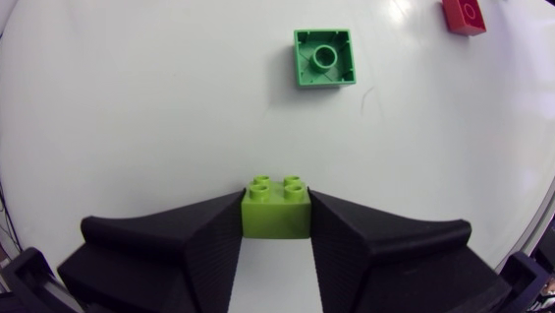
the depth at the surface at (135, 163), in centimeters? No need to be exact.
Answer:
~16 cm
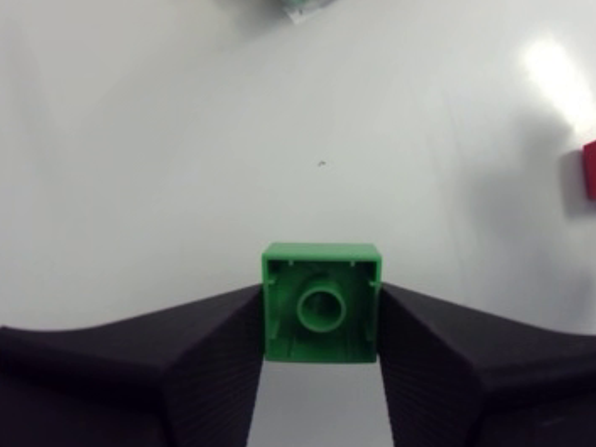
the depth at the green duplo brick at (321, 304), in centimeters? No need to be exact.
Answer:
~10 cm
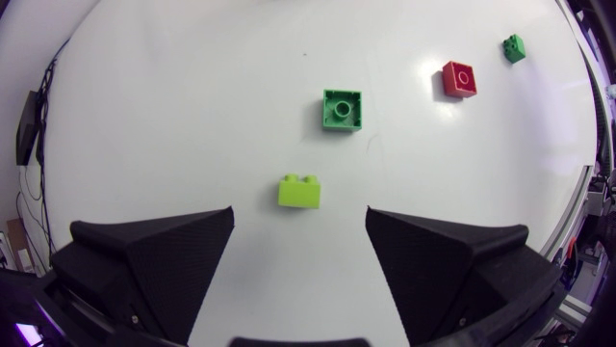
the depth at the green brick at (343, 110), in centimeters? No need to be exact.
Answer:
~18 cm
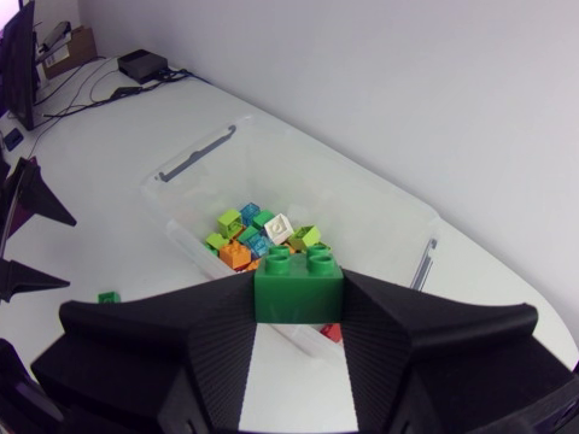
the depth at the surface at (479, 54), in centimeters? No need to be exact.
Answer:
~28 cm
